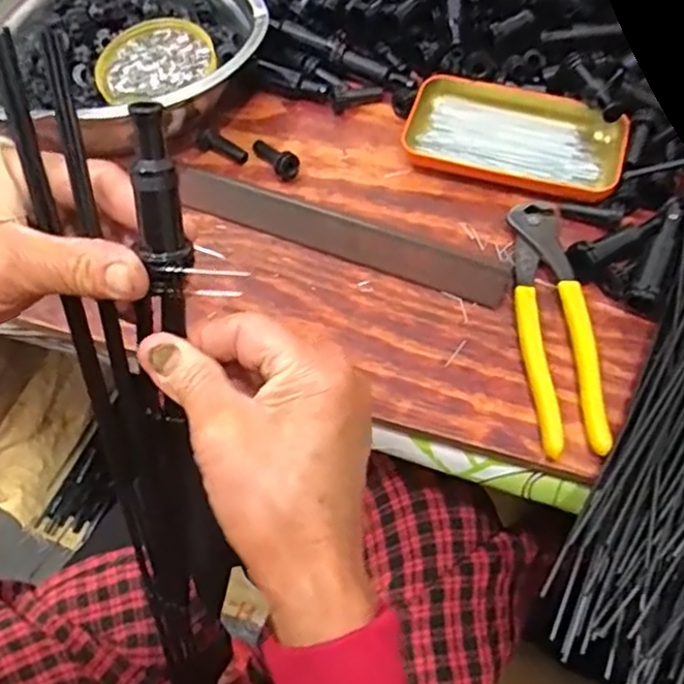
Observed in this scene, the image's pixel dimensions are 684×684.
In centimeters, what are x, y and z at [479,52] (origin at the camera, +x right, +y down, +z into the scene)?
(9.9, -20.7, 49.0)

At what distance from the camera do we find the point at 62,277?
27.6 centimetres

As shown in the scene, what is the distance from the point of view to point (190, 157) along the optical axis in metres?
0.502

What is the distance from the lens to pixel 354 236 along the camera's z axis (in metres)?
0.446

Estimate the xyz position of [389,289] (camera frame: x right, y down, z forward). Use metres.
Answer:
(0.030, -0.033, 0.437)

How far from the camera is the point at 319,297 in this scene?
0.435 meters

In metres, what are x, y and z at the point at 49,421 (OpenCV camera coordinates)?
(-0.508, 0.137, 1.188)

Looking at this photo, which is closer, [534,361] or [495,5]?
[534,361]

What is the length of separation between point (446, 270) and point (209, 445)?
225mm

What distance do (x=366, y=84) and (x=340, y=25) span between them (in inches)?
2.14

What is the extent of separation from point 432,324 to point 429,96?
18.5 cm

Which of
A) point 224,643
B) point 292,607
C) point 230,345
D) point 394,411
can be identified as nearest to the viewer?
point 292,607

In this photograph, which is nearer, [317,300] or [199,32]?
[317,300]

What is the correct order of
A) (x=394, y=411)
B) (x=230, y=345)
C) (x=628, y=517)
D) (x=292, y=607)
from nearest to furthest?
1. (x=292, y=607)
2. (x=230, y=345)
3. (x=394, y=411)
4. (x=628, y=517)

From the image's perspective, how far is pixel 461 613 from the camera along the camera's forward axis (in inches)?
17.29

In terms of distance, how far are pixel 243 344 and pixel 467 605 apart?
26.4 cm

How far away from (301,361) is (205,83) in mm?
267

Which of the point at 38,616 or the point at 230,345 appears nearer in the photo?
the point at 230,345

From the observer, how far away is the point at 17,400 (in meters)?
1.141

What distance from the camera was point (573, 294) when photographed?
41.5 centimetres

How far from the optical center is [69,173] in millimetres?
287

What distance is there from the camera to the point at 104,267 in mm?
277

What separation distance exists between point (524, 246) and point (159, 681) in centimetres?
39.5
